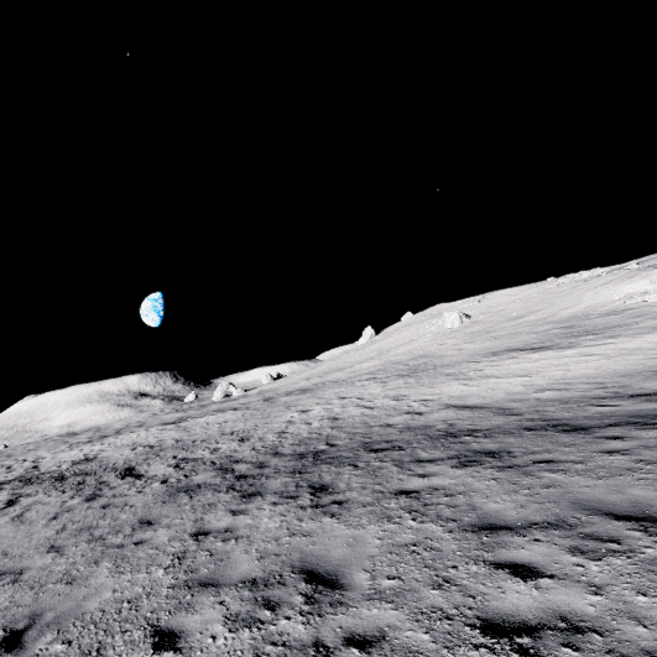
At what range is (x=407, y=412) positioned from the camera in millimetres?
17267

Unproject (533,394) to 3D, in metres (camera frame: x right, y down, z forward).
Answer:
(7.86, 2.61, 15.61)

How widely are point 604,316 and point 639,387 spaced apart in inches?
838

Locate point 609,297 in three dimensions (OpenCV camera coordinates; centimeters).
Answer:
(2413, -246, 3577)

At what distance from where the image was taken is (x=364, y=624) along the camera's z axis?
157 inches

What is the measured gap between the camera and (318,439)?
1530 centimetres

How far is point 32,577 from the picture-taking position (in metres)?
6.81

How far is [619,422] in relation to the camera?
9.88 metres

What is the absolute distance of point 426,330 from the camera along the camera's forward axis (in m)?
57.9

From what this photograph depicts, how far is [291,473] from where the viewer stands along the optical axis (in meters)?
11.0

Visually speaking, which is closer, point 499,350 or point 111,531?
point 111,531

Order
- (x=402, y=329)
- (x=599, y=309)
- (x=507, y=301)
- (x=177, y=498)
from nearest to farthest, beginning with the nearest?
(x=177, y=498)
(x=599, y=309)
(x=507, y=301)
(x=402, y=329)

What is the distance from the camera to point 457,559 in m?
4.94

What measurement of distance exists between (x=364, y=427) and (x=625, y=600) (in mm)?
12422

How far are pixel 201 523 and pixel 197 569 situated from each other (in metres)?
2.25

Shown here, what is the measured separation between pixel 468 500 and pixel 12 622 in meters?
7.19

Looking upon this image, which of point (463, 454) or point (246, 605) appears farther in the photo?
point (463, 454)

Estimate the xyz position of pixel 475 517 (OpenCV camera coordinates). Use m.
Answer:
(2.23, 2.92, 6.05)

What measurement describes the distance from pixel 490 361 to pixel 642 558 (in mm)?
23003

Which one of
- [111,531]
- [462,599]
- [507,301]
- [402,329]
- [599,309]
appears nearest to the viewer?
[462,599]

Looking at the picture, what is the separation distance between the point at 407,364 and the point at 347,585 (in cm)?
3283

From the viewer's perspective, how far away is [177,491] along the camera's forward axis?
11.3 meters
